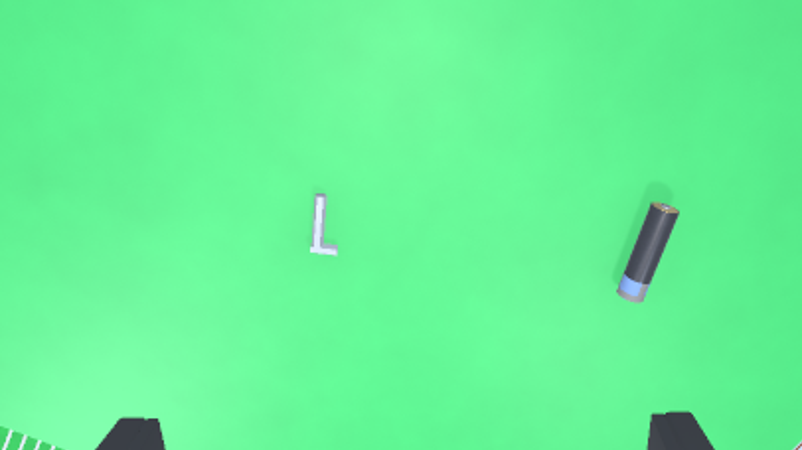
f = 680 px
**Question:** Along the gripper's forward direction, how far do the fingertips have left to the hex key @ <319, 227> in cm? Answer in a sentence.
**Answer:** The remaining forward travel before the fingers are even with the hex key @ <319, 227> is 28 cm.

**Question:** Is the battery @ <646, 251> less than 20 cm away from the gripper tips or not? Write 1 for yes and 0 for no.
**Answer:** 0

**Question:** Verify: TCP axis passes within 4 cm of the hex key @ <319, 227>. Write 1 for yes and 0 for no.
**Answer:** 0

